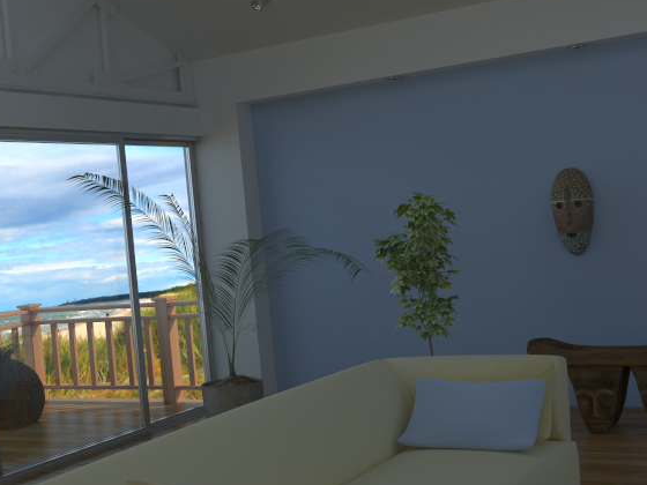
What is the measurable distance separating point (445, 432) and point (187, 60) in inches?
166

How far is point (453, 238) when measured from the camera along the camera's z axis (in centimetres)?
682

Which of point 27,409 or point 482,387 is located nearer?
point 482,387

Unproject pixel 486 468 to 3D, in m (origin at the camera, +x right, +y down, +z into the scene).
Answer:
(0.58, 0.80, 3.71)

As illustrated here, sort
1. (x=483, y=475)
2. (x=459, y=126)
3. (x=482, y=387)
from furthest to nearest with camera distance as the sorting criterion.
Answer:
(x=459, y=126)
(x=482, y=387)
(x=483, y=475)

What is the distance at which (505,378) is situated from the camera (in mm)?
4188

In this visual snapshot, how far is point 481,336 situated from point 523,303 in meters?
0.37

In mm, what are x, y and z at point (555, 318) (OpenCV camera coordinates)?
(1444, 472, 6545)

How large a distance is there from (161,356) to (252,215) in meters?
1.21

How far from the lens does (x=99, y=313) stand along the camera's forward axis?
6.41 m

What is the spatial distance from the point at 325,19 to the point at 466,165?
1.33m

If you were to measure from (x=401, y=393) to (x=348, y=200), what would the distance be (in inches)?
115

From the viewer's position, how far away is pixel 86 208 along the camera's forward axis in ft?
20.9

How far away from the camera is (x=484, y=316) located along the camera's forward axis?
22.2ft

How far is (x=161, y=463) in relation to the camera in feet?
9.98

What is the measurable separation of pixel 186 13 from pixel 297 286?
6.84 feet

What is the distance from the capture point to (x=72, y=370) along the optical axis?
615 cm

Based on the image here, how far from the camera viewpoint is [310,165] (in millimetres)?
7288

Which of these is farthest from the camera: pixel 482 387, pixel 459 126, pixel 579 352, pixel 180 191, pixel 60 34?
pixel 180 191

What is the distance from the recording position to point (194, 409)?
7299 mm

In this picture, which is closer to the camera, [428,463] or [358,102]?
[428,463]

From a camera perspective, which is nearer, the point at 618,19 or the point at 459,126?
the point at 618,19

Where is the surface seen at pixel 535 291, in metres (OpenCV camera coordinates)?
(1.33, 0.31, 6.59)
